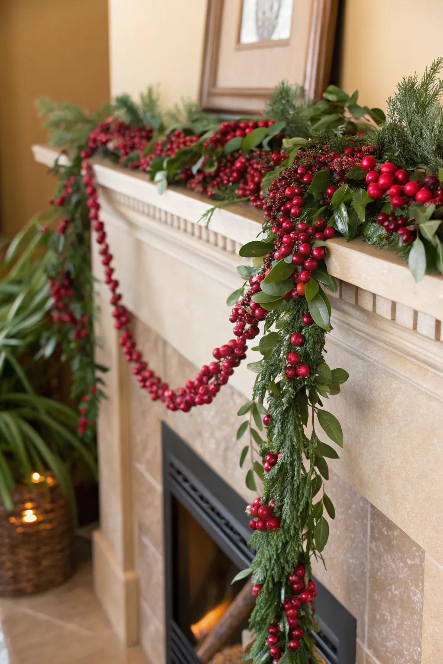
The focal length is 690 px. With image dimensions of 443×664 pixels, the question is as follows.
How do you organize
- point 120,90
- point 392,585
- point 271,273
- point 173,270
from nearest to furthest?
point 271,273
point 392,585
point 173,270
point 120,90

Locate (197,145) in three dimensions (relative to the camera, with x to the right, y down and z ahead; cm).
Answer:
(-4, -30, 110)

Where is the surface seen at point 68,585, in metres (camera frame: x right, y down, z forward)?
(-0.51, 0.85, 2.33)

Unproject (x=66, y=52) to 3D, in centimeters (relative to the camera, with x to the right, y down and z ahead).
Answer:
(-68, -122, 303)

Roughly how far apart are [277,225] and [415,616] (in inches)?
20.3

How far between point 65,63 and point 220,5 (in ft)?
6.07

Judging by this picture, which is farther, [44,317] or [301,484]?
[44,317]

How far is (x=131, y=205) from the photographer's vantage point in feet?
4.96

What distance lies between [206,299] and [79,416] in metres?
1.08

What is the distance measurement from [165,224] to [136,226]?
0.27 meters

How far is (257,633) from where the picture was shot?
0.88 metres

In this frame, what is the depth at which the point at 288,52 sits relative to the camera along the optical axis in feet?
3.88

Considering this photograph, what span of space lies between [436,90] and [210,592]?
1.38 meters

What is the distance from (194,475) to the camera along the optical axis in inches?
61.1

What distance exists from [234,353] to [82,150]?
98 centimetres

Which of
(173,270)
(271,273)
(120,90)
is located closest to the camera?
(271,273)

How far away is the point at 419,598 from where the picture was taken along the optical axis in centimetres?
85

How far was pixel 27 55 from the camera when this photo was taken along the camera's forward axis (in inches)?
117

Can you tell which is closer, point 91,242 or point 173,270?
point 173,270

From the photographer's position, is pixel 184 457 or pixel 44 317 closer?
pixel 184 457

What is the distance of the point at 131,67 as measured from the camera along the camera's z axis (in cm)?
185

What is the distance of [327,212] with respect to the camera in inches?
29.8

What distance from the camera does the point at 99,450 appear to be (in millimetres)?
2205
